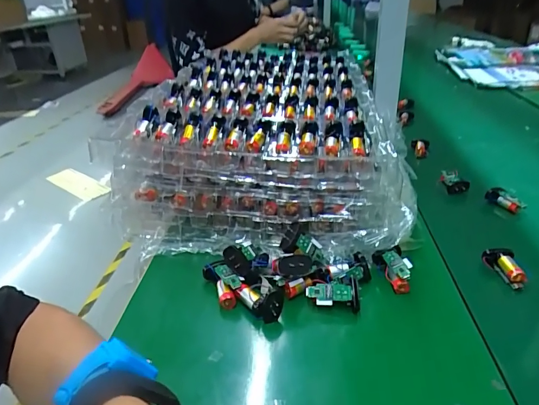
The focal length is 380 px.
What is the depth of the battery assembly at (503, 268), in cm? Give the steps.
Endpoints: (484, 250), (524, 286)
True size ≈ 5.9 cm
Apparent size = √((524 - 484)² + (286 - 250)²) = 54 px
Depth = focal length · true size / apparent size = 380 · 5.9 / 54 = 41.5 cm
